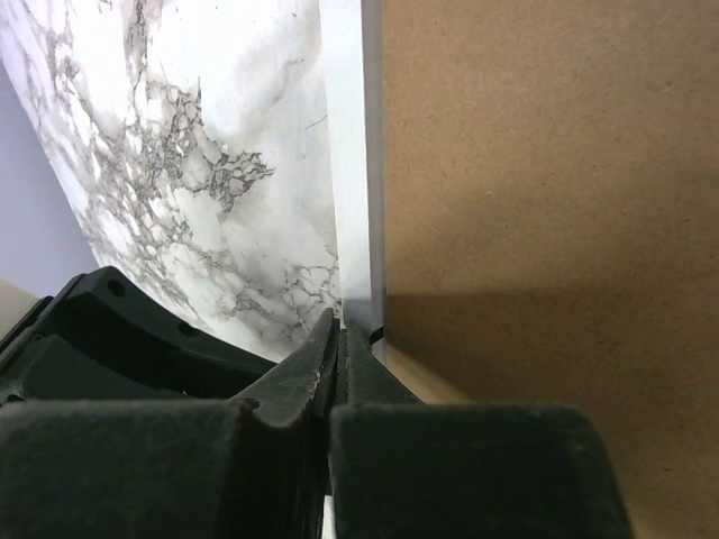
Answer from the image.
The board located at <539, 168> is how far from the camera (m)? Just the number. 0.086
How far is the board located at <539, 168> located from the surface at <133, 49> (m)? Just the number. 0.238
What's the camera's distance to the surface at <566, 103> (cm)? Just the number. 7.8
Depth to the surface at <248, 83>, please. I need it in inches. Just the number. 6.5
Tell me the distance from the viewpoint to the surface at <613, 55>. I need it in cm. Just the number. 7.0
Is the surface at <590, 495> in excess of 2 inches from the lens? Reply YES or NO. NO
